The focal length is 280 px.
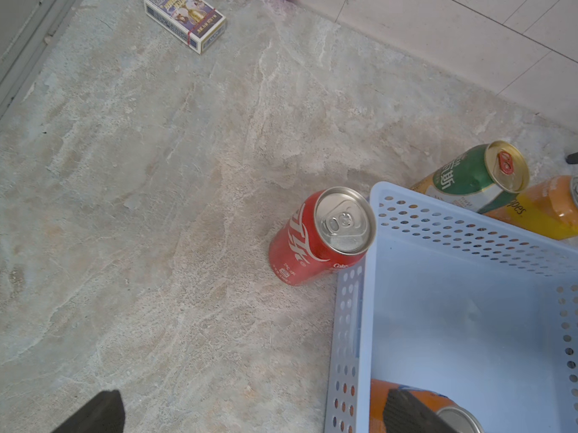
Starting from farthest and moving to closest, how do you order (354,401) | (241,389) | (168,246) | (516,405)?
(516,405) → (168,246) → (241,389) → (354,401)

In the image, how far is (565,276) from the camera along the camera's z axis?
0.408 metres

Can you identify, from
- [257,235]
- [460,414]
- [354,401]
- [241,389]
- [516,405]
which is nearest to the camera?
[460,414]

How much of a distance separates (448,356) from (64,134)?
1.602ft

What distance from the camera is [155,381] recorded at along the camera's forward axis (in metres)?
0.235

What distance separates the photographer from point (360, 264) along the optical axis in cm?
28.6

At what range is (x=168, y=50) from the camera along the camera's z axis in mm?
360

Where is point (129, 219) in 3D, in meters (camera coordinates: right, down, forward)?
(-0.165, 0.003, 0.274)

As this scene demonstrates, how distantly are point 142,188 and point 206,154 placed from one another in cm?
8.1

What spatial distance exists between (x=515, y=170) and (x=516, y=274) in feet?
0.579

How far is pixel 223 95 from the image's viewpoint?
14.35 inches

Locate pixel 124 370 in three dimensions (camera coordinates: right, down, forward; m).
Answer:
(-0.147, 0.130, 0.229)

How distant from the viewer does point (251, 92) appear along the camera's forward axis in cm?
38.0

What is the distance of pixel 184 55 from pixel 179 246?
0.238 m

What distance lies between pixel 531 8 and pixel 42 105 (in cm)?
65.6

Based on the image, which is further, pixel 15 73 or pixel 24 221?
pixel 15 73

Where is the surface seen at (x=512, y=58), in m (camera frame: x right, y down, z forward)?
(0.359, -0.239, 0.533)

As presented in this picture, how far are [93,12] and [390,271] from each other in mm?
472

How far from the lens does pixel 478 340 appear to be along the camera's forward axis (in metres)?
0.369

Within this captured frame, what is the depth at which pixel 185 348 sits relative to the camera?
253 mm

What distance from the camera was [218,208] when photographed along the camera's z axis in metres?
0.311

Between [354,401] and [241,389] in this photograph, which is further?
[241,389]

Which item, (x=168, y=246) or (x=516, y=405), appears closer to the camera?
(x=168, y=246)
